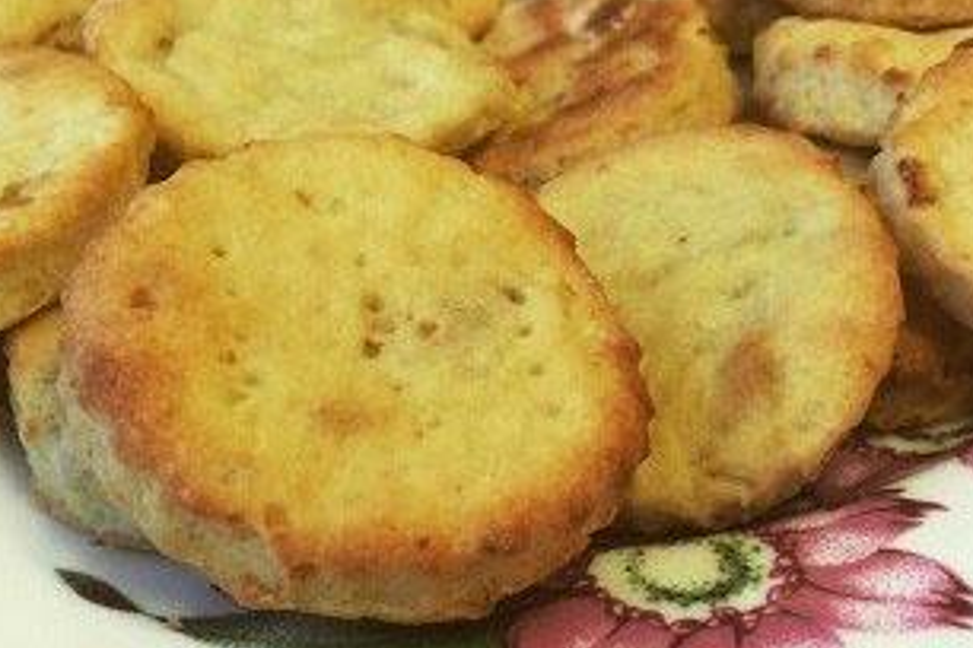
1. Across, is the small potato cake at x=354, y=385 bigger than 20 centimetres?
No.
